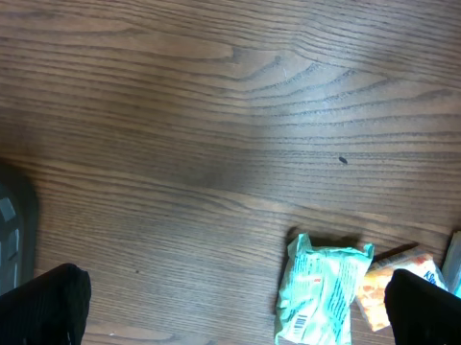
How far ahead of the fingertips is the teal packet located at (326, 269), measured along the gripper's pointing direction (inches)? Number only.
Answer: 5.3
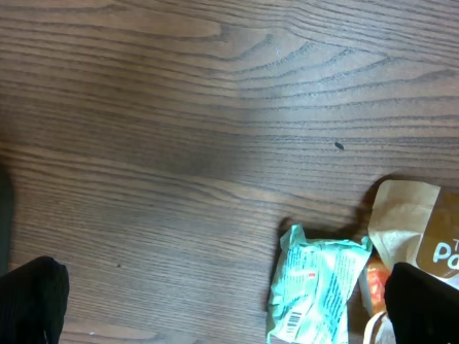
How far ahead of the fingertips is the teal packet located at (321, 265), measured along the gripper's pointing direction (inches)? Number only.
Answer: 5.2
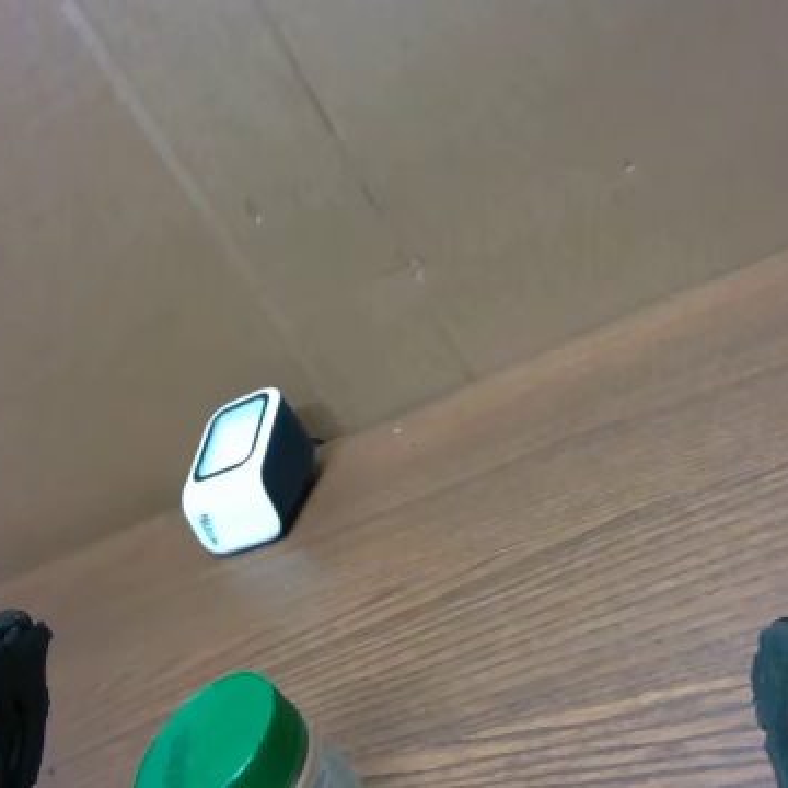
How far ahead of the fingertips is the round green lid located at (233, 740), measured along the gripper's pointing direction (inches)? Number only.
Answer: 4.6
